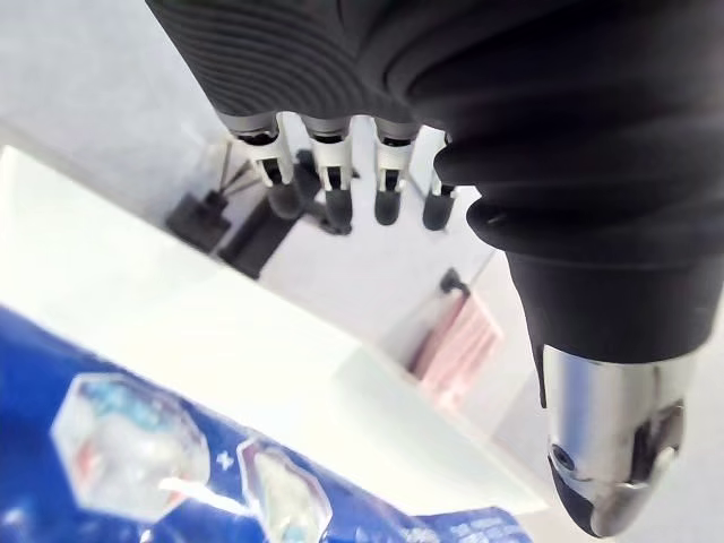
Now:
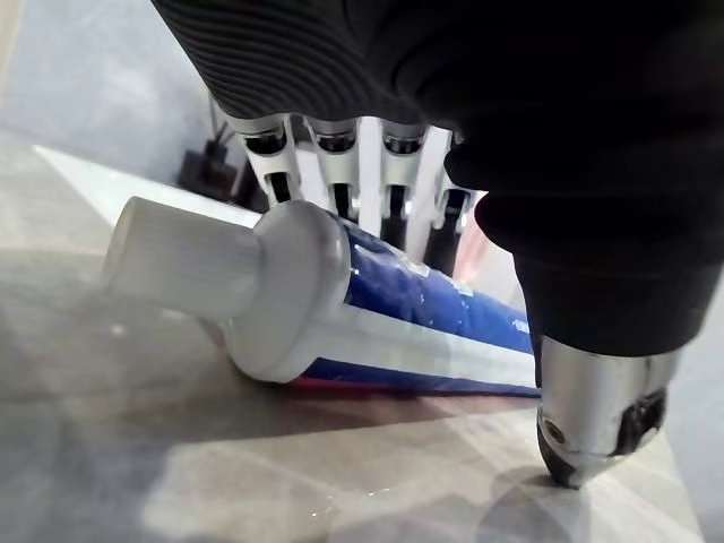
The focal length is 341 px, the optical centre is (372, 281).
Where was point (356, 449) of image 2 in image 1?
out of view
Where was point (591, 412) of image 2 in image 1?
moved
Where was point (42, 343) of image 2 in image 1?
out of view
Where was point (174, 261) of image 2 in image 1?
out of view
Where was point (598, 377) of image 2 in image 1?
moved
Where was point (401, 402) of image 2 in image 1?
out of view
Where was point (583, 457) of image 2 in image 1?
on the gripper
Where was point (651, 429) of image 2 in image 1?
on the gripper
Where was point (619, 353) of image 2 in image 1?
on the gripper
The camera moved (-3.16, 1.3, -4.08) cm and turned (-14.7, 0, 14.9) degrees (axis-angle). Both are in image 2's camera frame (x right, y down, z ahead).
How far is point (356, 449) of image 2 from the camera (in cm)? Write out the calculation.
In image 1: out of view, so can't triangulate
Depth by eye: about 9.0 cm
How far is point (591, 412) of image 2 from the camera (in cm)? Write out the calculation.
In image 1: it moved, so can't triangulate
Depth by eye: about 9.1 cm
